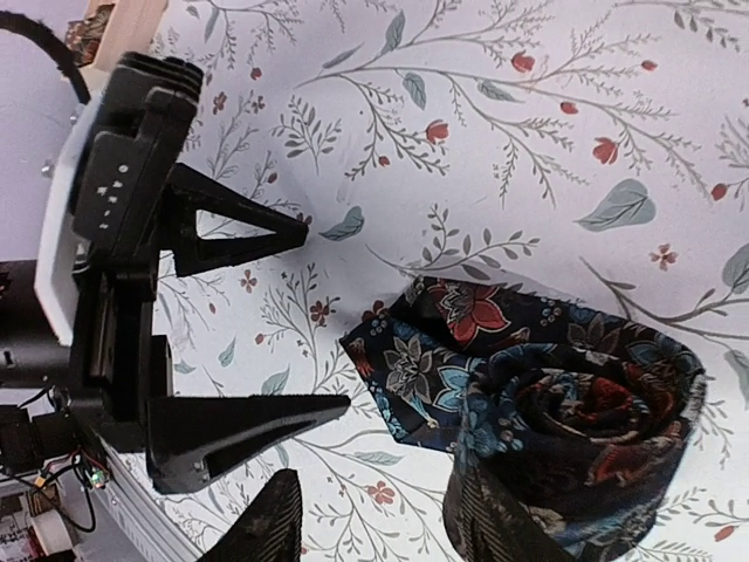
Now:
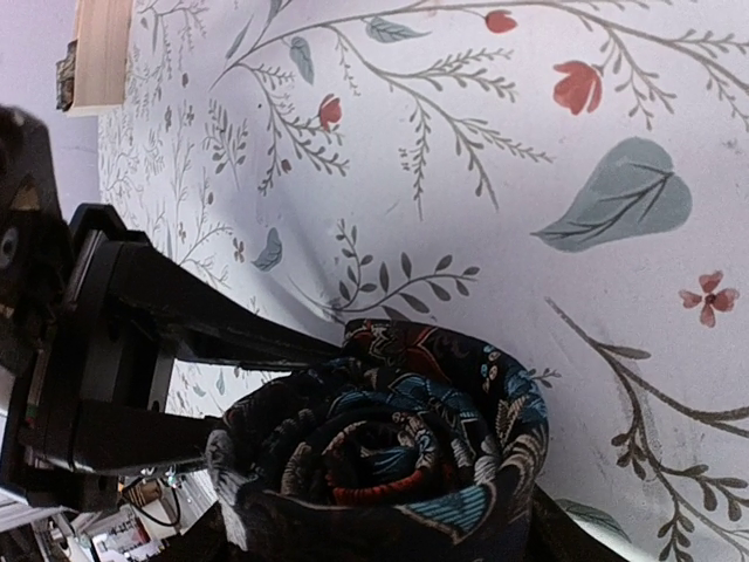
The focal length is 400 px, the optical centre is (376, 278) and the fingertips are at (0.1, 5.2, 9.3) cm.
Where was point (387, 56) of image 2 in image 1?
[492, 107]
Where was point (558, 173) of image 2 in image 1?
[591, 191]
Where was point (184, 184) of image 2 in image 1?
[231, 163]
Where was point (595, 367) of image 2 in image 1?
[605, 295]
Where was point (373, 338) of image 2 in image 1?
[447, 293]
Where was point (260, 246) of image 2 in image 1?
[335, 220]
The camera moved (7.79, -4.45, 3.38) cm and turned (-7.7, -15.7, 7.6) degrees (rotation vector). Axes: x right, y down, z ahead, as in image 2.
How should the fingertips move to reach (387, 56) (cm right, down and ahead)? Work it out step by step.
Match in image 1: (492, 107)
Lens distortion: large, but it mostly cancels out here
Corrected for the turn = (492, 107) rotated by (7.7, 15.7, -7.6) degrees = (606, -14)
Disparity in x = 606 − 387 = 219 px
Pixels from centre = 606 − 376 = 230 px
Depth = (focal length × move right − pixels from centre × move ahead) ÷ disparity = (400 × 7.79 − 230 × 3.38) ÷ 219 = (3116 − 777.4) ÷ 219 = 2338.6 ÷ 219 = 10.7 cm
Right of the camera ≈ 0.3 cm
Down from the camera ≈ -6.6 cm
From the fingertips = (right, down, depth) − fingertips = (0.3, -6.6, 10.7) − (0.1, 5.2, 9.3) = (0.2, -11.8, 1.4) cm
Is that point where the fingertips would close? no
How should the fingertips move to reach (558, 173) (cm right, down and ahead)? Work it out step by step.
Match in image 1: (591, 191)
Lens distortion: too large to triangulate
Depth by eye ≈ 7.6 cm
Right of the camera ≈ 3.8 cm
Down from the camera ≈ -2.2 cm
From the fingertips = (right, down, depth) − fingertips = (3.8, -2.2, 7.6) − (0.1, 5.2, 9.3) = (3.7, -7.4, -1.7) cm
Is that point where the fingertips would close? no
